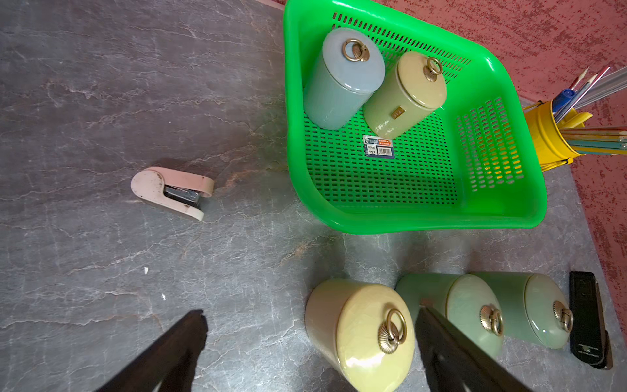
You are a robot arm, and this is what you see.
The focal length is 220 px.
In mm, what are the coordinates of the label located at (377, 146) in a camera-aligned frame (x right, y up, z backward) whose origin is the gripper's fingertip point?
(105, 122, -251)

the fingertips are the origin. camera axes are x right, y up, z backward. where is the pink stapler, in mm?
(-135, 55, -121)

